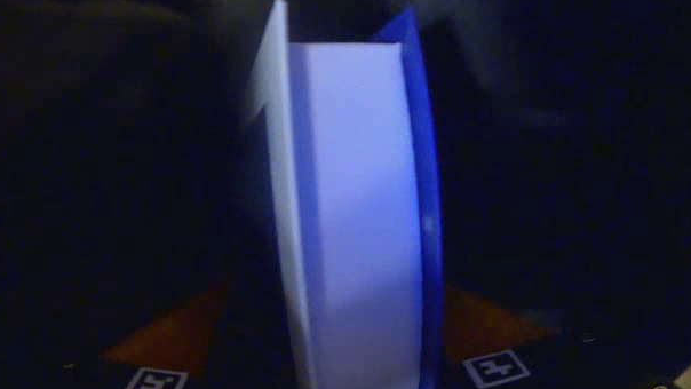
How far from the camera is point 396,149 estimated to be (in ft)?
0.260

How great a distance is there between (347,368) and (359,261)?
3.1cm

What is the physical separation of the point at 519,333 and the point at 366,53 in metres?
0.085

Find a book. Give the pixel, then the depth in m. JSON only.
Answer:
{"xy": [357, 254], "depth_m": 0.078}

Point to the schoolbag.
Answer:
(598,82)

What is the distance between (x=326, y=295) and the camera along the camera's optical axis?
3.00 inches

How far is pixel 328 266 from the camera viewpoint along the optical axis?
0.249ft

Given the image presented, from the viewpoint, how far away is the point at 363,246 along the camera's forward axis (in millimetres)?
78

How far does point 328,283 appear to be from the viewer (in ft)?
0.250

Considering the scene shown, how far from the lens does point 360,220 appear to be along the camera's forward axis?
0.077 m

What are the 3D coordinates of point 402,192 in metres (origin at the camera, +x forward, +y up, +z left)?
(0.080, 0.000, -0.012)

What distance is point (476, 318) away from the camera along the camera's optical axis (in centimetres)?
9.0

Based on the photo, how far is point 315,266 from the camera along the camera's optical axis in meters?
0.075

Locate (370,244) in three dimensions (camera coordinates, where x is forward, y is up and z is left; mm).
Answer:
(78, -12, -5)
